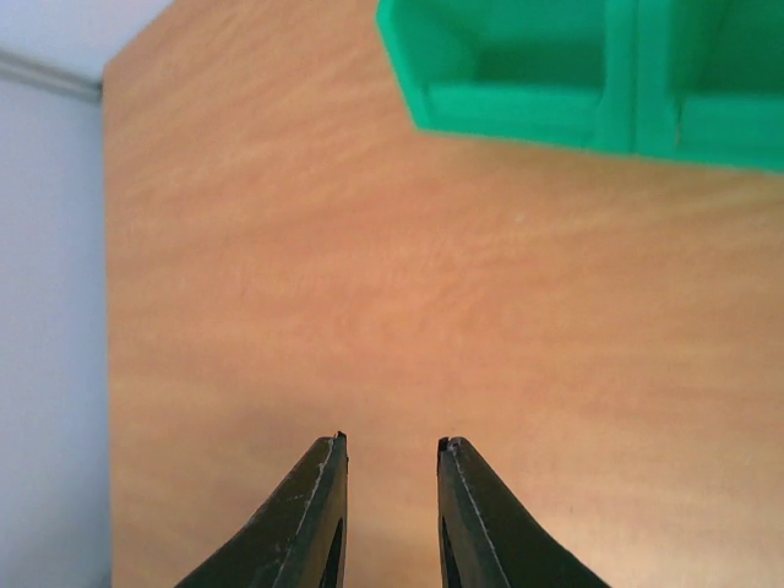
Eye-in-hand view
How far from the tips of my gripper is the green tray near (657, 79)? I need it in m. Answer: Looks like 0.166 m.
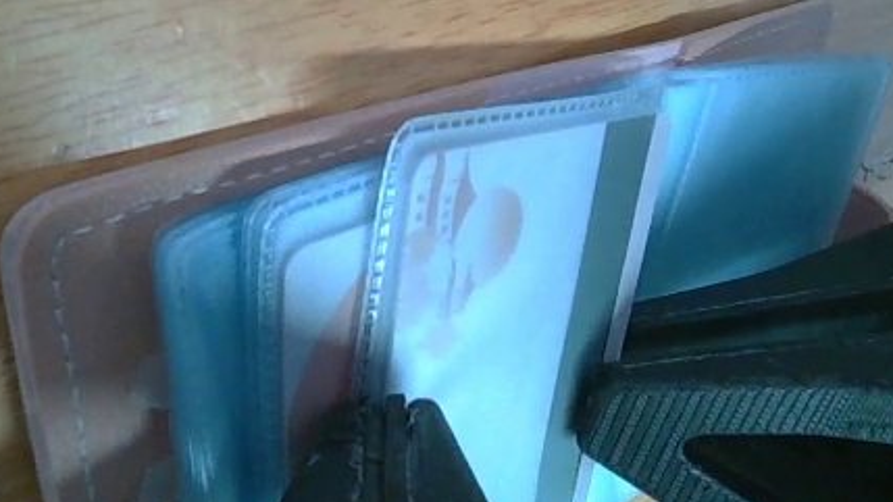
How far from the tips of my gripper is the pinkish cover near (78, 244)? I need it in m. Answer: Looks like 0.044 m.
